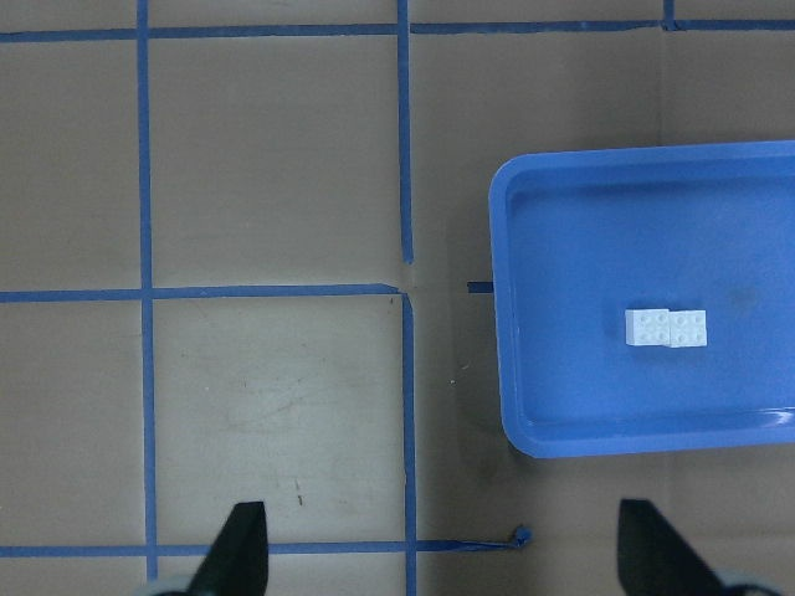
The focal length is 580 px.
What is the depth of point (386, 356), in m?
0.53
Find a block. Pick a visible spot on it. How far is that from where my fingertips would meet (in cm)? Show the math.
Where the fingertips would meet: pixel (445, 506), depth ≈ 16.0 cm
Block: pixel (647, 325), depth ≈ 51.4 cm
Forward = object depth − fingertip depth = 51.4 − 16.0 = 35.4 cm
Right of the fingertips ≈ 20.8 cm
Down from the fingertips ≈ -3.5 cm
Distance = √(forward² + right² + down²) = √(35.4² + 20.8² + (-3.5)²) = 41.2 cm
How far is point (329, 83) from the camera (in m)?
0.53
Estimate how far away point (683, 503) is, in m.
0.54
